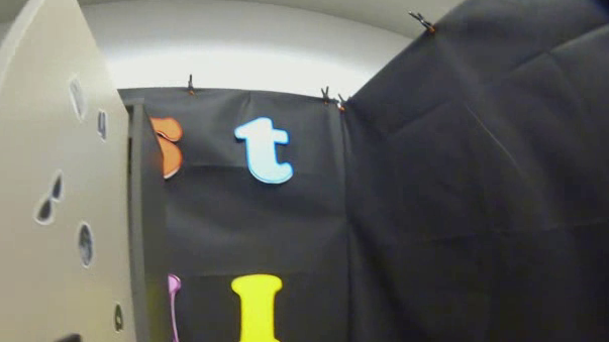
- The spot at (358, 229) is how far from the camera?
- 45.1 inches
- The spot at (398, 154) is how far from the camera?
- 38.0 inches
- The spot at (499, 293) is how far from the camera?
- 22.0 inches
- The spot at (482, 119) is how far from the camera?
- 25.9 inches
- The spot at (74, 142) is how far from the camera?
- 9.3 inches
- The spot at (436, 43) is how far from the camera?
- 30.5 inches
